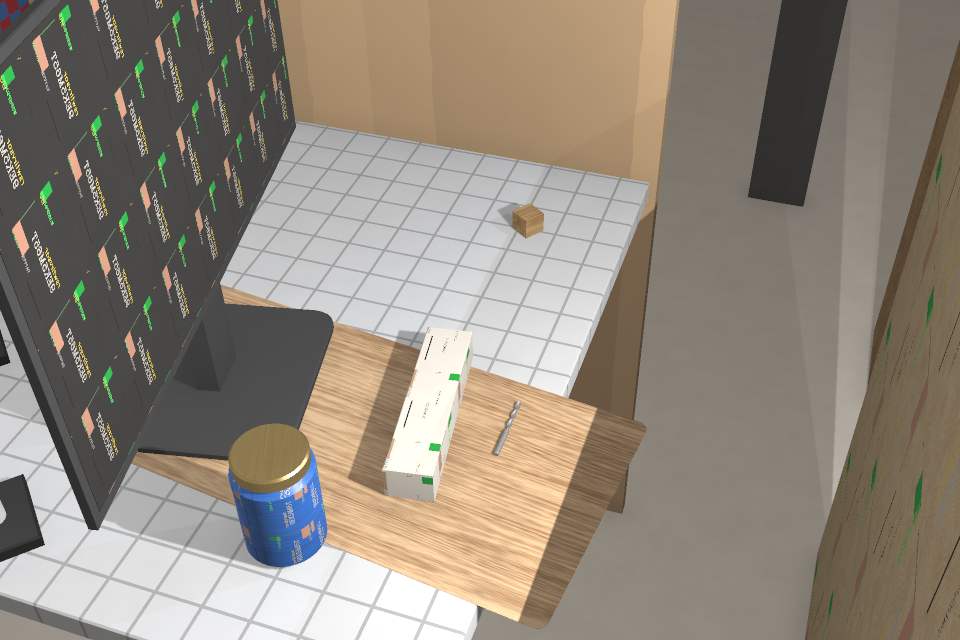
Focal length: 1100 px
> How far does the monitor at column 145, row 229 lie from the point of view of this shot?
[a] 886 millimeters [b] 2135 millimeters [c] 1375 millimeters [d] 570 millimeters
[a] 886 millimeters
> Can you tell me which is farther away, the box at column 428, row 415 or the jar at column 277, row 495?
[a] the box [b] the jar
[a] the box
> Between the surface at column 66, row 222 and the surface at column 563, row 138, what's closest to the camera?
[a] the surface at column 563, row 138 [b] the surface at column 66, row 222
[b] the surface at column 66, row 222
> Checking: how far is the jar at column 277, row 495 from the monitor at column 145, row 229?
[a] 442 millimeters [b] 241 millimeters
[b] 241 millimeters
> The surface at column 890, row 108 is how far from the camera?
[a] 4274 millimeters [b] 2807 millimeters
[b] 2807 millimeters
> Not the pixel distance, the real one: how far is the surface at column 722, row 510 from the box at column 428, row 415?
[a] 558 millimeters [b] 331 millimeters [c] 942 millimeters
[c] 942 millimeters
